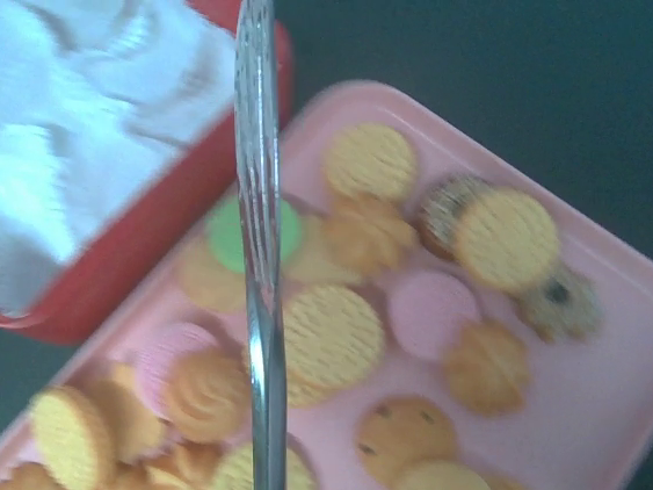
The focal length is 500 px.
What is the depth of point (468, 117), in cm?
27.4
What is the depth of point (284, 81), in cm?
24.9
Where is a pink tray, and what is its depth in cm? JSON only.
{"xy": [568, 446], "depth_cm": 22.5}
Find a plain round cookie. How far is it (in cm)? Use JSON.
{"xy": [370, 157], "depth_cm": 25.5}
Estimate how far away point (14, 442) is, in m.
0.231
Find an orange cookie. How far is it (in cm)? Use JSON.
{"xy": [73, 438], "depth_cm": 20.5}
